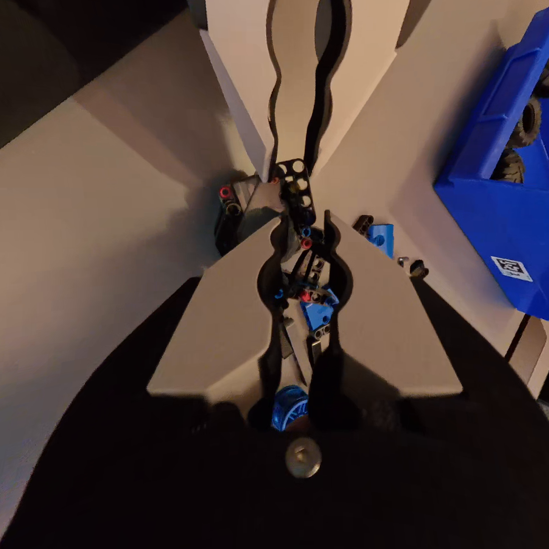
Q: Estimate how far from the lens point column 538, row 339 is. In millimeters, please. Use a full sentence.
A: Seen from the camera, point column 538, row 339 lies at a depth of 445 mm.
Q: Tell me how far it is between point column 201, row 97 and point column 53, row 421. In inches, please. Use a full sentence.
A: The direct distance between point column 201, row 97 and point column 53, row 421 works out to 6.9 in.
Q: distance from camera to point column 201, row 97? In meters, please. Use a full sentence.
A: Point column 201, row 97 lies at roughly 0.158 m from the camera.
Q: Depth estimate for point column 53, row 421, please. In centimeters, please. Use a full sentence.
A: Measured from the camera, point column 53, row 421 is 16.4 cm away.
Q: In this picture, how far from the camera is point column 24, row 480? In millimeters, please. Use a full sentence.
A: Measured from the camera, point column 24, row 480 is 164 mm away.
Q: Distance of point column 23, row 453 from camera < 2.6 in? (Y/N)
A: N
